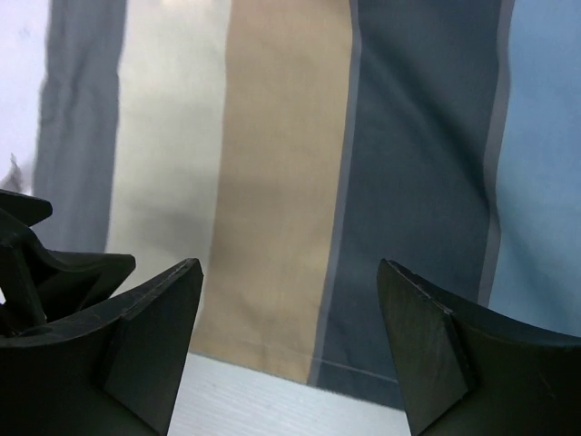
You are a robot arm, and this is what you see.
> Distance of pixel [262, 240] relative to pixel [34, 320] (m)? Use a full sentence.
Between pixel [34, 320] and pixel [262, 240], the distance is 0.163 metres.
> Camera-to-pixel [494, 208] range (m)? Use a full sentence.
As far as I can tell, pixel [494, 208] is 0.245 metres from the camera.
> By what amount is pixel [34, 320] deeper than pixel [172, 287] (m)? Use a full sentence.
Along the optical axis, pixel [34, 320] is offset behind pixel [172, 287] by 0.044 metres.
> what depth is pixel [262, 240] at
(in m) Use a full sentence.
Along the camera's viewing axis, pixel [262, 240] is 0.289 metres out.
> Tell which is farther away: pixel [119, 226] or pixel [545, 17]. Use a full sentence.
Comparing pixel [119, 226] with pixel [545, 17], the object at greater depth is pixel [119, 226].
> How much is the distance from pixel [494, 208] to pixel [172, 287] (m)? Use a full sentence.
The 3D distance between pixel [494, 208] and pixel [172, 287] comes to 0.224 metres.
